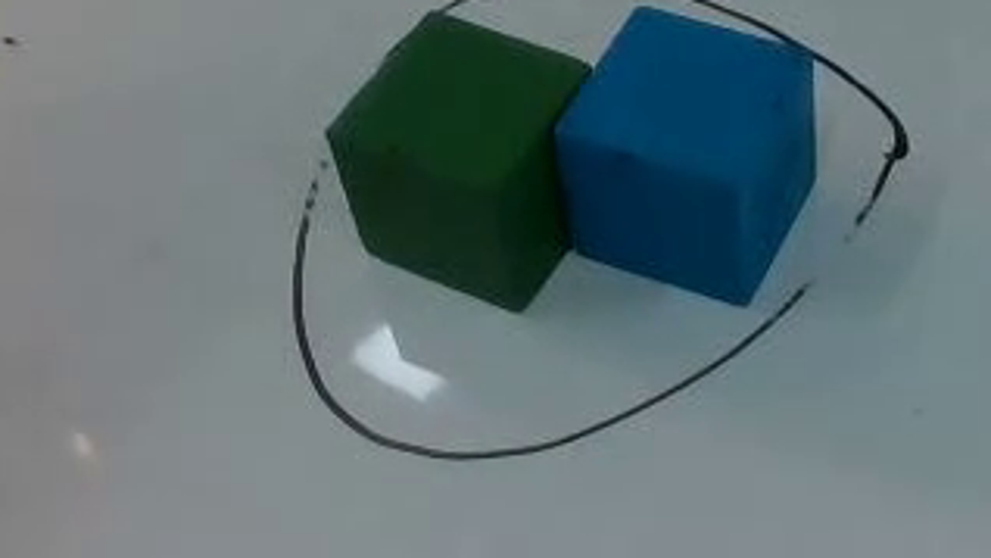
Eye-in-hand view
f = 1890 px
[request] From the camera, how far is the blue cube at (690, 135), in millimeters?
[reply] 460 mm
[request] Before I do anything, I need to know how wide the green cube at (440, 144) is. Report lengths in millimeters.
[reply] 58 mm
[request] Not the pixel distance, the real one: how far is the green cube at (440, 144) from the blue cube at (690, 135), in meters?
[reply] 0.061 m
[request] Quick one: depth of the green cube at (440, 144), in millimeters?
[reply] 462 mm
